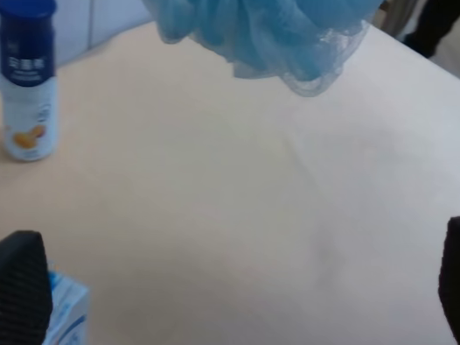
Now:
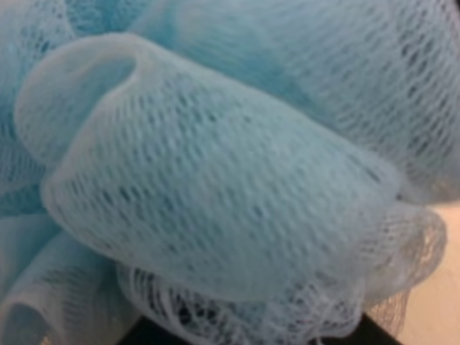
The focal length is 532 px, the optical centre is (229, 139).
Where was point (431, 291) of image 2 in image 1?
[398, 169]
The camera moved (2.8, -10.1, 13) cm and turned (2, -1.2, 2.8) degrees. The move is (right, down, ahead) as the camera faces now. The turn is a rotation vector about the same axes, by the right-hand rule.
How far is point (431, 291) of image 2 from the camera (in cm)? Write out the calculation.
In image 1: (398, 169)
Lens distortion: small
Corrected for the turn = (398, 169) rotated by (-2, 1.2, -2.8) degrees = (412, 179)
Parallax in y = 179 - 291 = -112 px
Pixels from centre = 179 - 139 = 40 px
Depth = (focal length * move down - pixels from centre * move ahead) / parallax = (532 * (-10.1) - 40 * 13) / (-112) = (-5373.2 - 520) / (-112) = -5893.2 / (-112) = 52.6 cm
